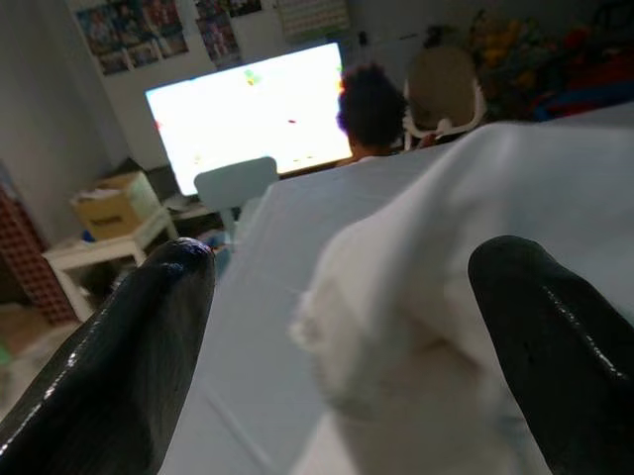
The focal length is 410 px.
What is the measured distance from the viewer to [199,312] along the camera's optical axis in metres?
0.091

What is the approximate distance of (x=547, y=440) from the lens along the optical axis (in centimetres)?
7.3

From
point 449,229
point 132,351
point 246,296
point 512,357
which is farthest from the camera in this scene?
point 246,296

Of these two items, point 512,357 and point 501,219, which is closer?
point 512,357

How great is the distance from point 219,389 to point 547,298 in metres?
0.241

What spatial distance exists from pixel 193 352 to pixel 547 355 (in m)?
0.070

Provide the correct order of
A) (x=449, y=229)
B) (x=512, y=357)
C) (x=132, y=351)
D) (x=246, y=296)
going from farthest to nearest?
(x=246, y=296)
(x=449, y=229)
(x=512, y=357)
(x=132, y=351)

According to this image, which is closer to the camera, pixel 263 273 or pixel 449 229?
pixel 449 229

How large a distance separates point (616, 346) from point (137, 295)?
0.254 feet

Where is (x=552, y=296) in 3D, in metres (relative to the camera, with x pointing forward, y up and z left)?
(0.071, -0.011, -0.041)

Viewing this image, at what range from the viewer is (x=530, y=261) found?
0.271 feet

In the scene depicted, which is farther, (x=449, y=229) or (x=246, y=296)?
(x=246, y=296)

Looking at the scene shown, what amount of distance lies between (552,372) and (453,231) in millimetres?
41

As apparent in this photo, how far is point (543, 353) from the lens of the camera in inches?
2.85

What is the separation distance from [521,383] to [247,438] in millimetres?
187

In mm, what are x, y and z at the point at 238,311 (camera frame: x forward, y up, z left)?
(357, -67, 74)

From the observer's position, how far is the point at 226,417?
9.59 inches

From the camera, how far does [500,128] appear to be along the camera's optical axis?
0.116 metres

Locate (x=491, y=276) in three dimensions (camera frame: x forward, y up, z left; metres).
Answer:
(0.089, -0.009, -0.038)

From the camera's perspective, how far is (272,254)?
461mm

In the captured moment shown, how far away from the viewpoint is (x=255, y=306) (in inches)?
14.10

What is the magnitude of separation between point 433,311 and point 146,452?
0.227 feet

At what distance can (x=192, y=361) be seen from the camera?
0.088m
